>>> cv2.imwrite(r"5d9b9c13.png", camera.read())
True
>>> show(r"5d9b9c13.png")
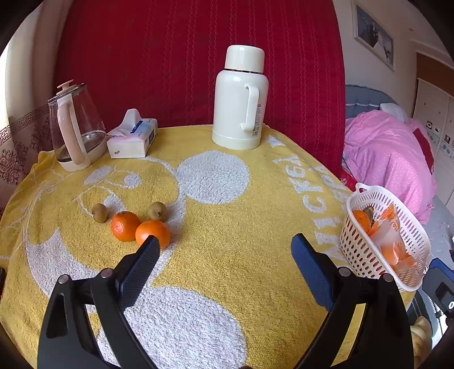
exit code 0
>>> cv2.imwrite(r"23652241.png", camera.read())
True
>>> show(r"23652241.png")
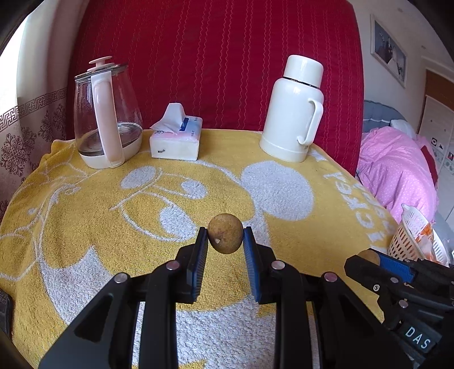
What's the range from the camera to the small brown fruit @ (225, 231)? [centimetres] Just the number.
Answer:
10.9
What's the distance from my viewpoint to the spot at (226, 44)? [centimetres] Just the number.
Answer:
57.6
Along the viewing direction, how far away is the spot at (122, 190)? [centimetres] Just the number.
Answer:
22.6
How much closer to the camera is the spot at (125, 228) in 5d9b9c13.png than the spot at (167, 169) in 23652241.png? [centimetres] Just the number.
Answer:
11.5
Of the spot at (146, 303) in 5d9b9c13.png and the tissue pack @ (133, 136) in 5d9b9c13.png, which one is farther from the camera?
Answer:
tissue pack @ (133, 136) in 5d9b9c13.png
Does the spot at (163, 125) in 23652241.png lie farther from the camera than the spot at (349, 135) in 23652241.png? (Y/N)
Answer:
N
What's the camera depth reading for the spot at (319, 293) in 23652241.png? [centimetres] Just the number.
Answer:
6.0
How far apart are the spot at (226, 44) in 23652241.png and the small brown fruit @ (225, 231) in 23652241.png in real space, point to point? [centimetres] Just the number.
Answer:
80.2
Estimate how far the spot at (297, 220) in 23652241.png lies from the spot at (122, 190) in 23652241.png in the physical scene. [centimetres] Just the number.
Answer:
25.9
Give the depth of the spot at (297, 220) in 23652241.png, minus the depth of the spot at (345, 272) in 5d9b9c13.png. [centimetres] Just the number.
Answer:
16.9
